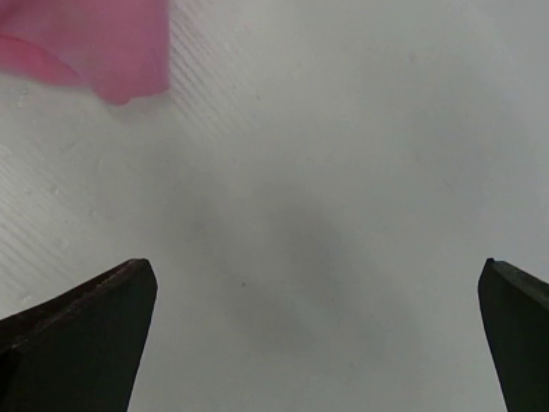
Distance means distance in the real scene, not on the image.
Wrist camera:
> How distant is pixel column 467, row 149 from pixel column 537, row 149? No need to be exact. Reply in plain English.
~45 millimetres
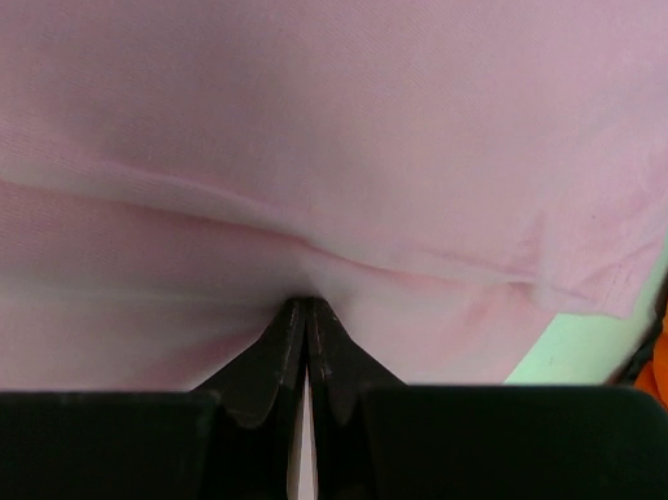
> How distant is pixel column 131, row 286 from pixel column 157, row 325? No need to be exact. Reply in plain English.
~16 millimetres
